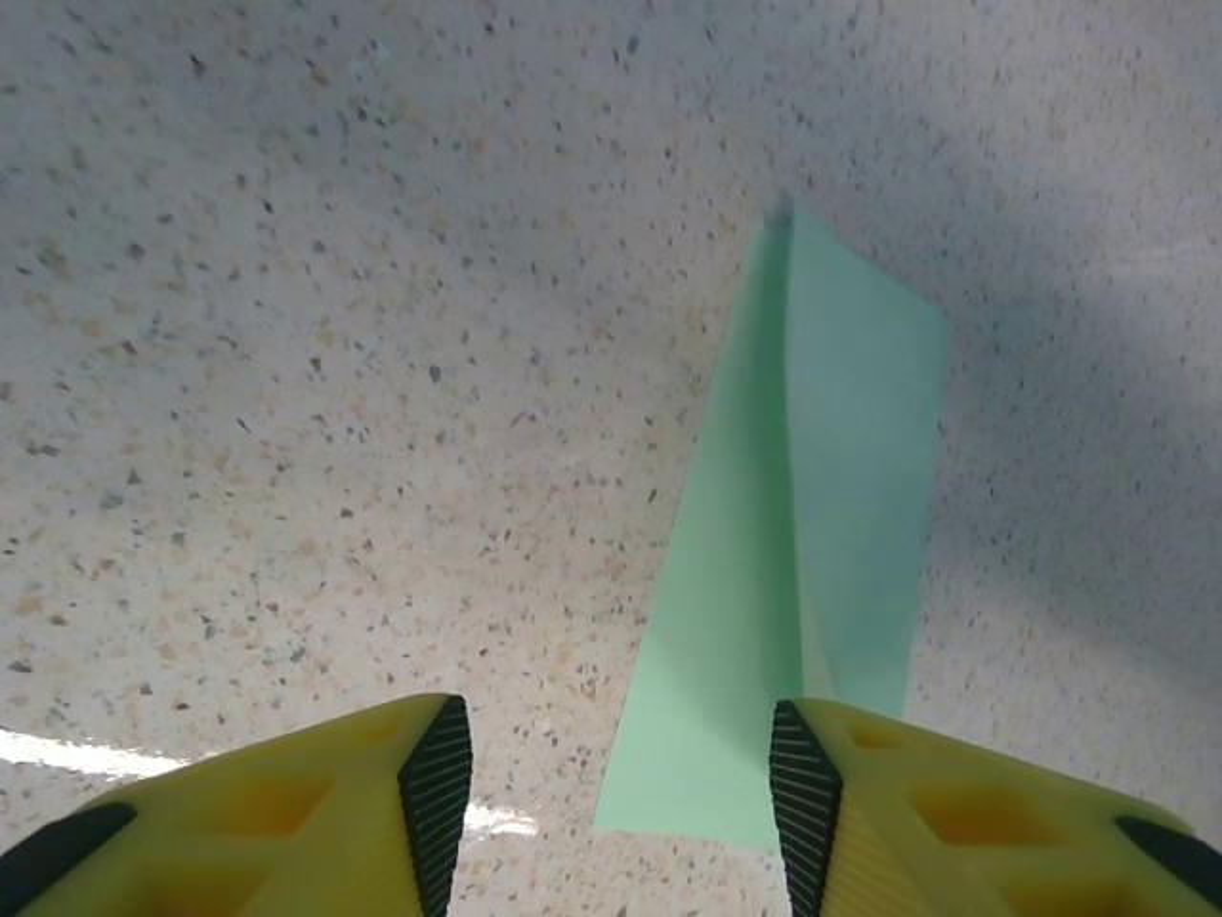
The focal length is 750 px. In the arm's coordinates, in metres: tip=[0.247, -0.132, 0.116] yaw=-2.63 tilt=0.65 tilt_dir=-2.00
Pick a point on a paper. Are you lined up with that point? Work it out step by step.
Paper: pixel (812, 459)
Where the gripper would land if lowered vertically: (399, 555)
Error right in the image ≈ 0.137 m
Error up in the image ≈ 0.016 m
Image right, in the arm's axes = (cos(yaw), sin(yaw)) = (cos(-2.63), sin(-2.63)) = (-0.872, -0.490)
Image up, in the arm's axes = (-sin(yaw), cos(yaw)) = (0.490, -0.872)
Move = error right · image right + error up · image up = 0.137 · (-0.872, -0.490) + 0.016 · (0.490, -0.872) = (-0.112, -0.081) m
Goal = tip + move = (0.247, -0.132) + (-0.112, -0.081) = (0.135, -0.213) m
Distance to move = √((-0.112)² + (-0.081)²) = 0.138 m
Lined up (within 0.02 m)? 0.138 ≥ 0.02, so no
